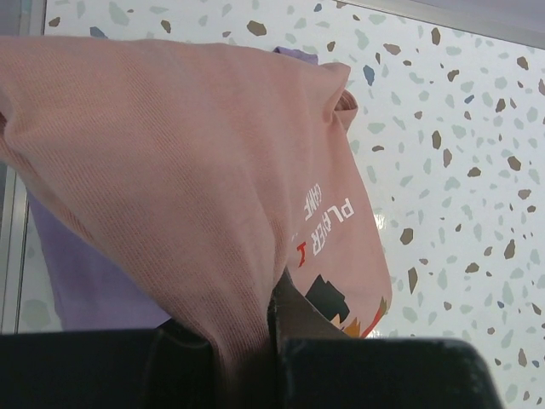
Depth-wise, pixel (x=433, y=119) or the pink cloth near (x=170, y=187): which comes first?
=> the pink cloth near (x=170, y=187)
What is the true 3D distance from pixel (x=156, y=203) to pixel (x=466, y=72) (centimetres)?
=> roughly 41.6cm
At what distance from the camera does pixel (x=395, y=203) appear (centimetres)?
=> roughly 34.3cm
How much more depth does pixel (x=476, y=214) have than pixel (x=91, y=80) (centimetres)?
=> roughly 28.5cm
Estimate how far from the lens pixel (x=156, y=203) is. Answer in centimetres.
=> roughly 8.0cm
